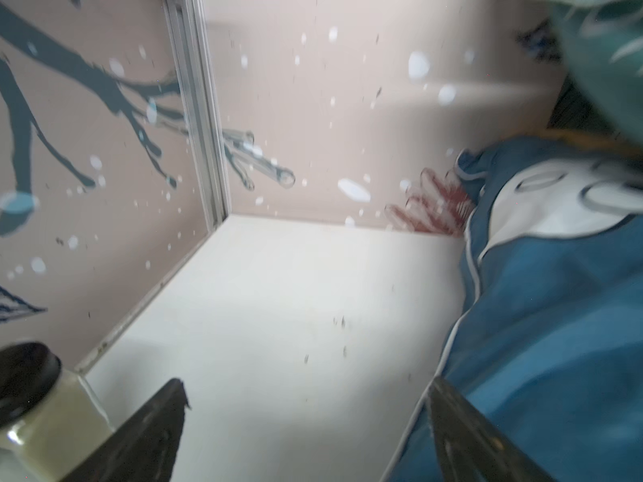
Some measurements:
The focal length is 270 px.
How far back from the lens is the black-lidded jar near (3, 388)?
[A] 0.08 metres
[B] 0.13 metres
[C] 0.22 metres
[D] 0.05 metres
B
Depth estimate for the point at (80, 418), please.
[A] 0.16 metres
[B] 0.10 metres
A
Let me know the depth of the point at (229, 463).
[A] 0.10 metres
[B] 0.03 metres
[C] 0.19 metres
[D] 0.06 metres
C
